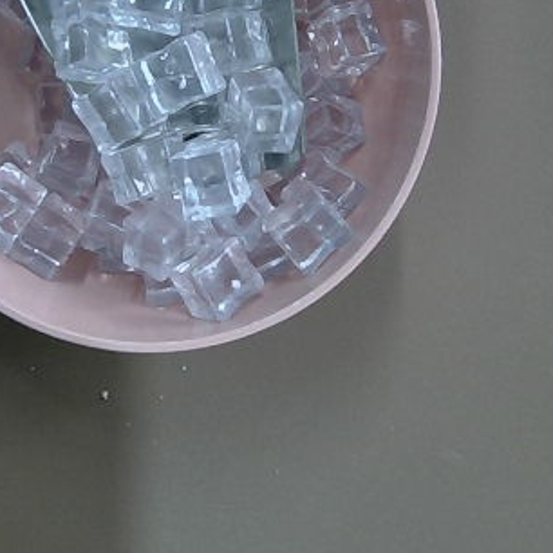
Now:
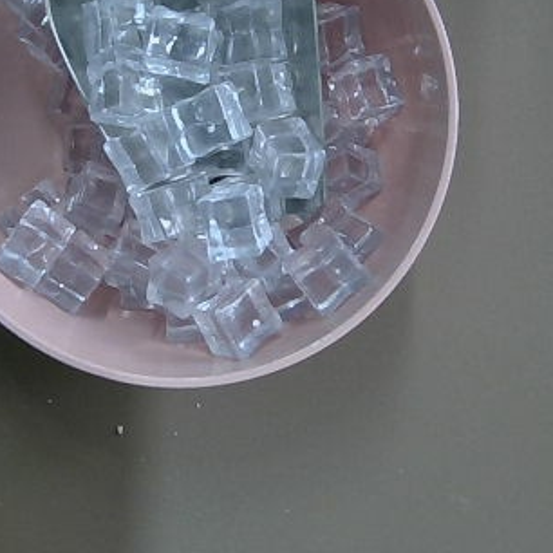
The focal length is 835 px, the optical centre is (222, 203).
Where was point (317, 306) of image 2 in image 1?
[299, 264]
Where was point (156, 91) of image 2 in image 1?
[125, 44]
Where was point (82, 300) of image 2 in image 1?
[57, 265]
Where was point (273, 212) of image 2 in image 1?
[251, 168]
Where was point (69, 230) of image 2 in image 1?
[41, 193]
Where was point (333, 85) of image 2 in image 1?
[312, 34]
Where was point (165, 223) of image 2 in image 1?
[138, 182]
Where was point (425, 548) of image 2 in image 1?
[418, 504]
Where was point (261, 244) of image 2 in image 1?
[238, 202]
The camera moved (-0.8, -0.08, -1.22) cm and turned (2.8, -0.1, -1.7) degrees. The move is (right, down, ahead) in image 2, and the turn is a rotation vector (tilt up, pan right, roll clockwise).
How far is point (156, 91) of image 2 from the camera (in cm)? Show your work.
Same point in image 1: (125, 44)
Lens distortion: small
Corrected for the turn = (125, 44) rotated by (-2.8, 0.1, 1.7) degrees = (131, 83)
Shift in x = 131 − 156 = -25 px
Pixels from centre = 131 − 222 = -91 px
Depth = (focal length × move right − pixels from centre × move ahead) ÷ shift = (835 × (-0.8) − (-91) × (-1.22)) ÷ (-25) = (-668 − 111.02) ÷ (-25) = -779.02 ÷ (-25) = 31.2 cm
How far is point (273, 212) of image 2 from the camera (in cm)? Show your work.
Same point in image 1: (251, 168)
Lens distortion: small
Corrected for the turn = (251, 168) rotated by (-2.8, 0.1, 1.7) degrees = (253, 210)
Shift in x = 253 − 273 = -20 px
Pixels from centre = 253 − 222 = 31 px
Depth = (focal length × move right − pixels from centre × move ahead) ÷ shift = (835 × (-0.8) − 31 × (-1.22)) ÷ (-20) = (-668 − (-37.82)) ÷ (-20) = -630.18 ÷ (-20) = 31.5 cm
